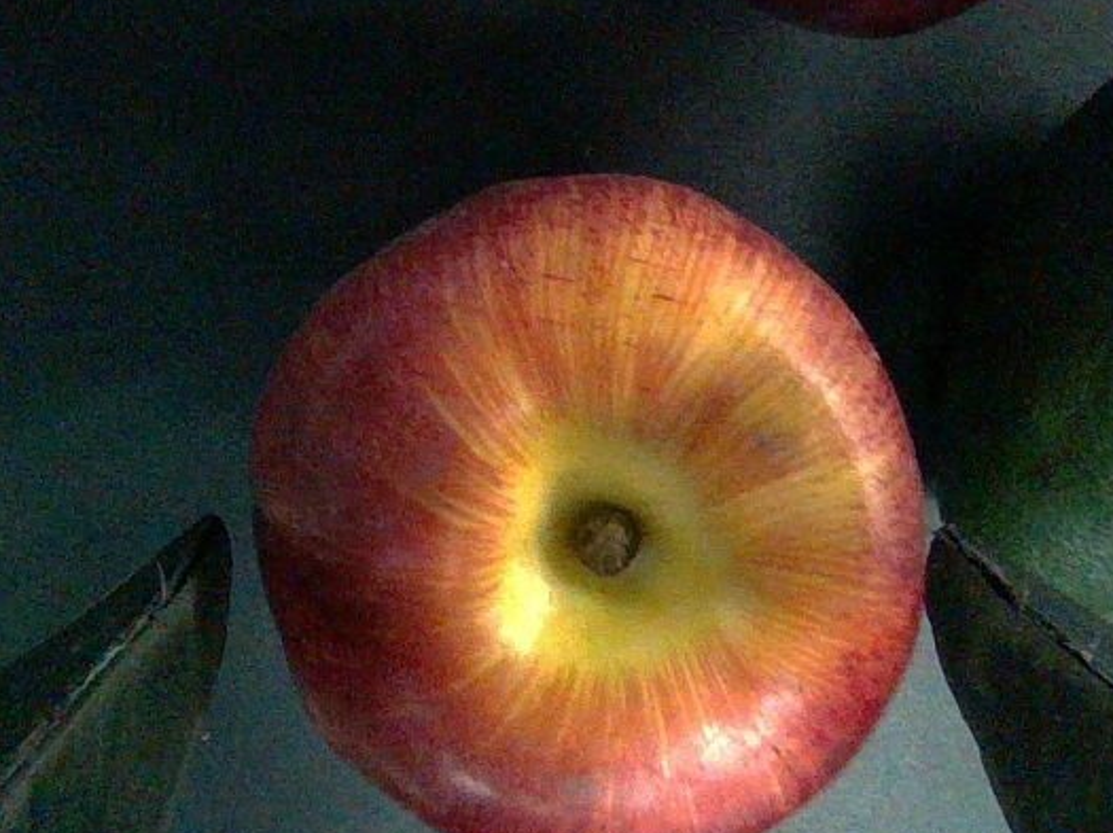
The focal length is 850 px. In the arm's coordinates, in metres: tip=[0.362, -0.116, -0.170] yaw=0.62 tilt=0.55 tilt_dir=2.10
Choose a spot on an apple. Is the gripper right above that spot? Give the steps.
Apple: pixel (465, 376)
Going straight down, the gripper lands at: (573, 553)
Offset right in the image ~ -0.013 m
Offset up in the image ~ 0.021 m
Image right, in the arm's axes = (cos(yaw), sin(yaw)) = (cos(0.62), sin(0.62)) = (0.814, 0.581)
Image up, in the arm's axes = (-sin(yaw), cos(yaw)) = (-0.581, 0.814)
Move = offset right * image right + offset up * image up = -0.013 * (0.814, 0.581) + 0.021 * (-0.581, 0.814) = (-0.023, 0.010) m
Target = tip + move = (0.362, -0.116) + (-0.023, 0.010) = (0.339, -0.106) m
Length of the move = sqrt((-0.023)**2 + 0.010**2) = 0.025 m
Lined up (within 0.02 m)? 0.025 >= 0.02, so no
